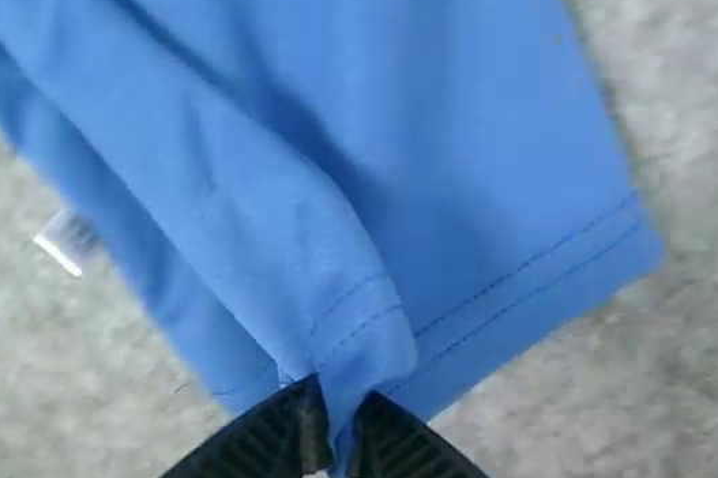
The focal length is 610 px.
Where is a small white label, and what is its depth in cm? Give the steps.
Pixel: (60, 248)
Edge pixels: (49, 222), (90, 260)
Apparent size = √((90 - 49)² + (260 - 222)²) = 56 px
True size ≈ 1.5 cm
Distance = focal length · true size / apparent size = 610 · 1.5 / 56 = 16.3 cm
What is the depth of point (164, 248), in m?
0.164
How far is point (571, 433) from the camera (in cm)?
20.4
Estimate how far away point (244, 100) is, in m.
0.149
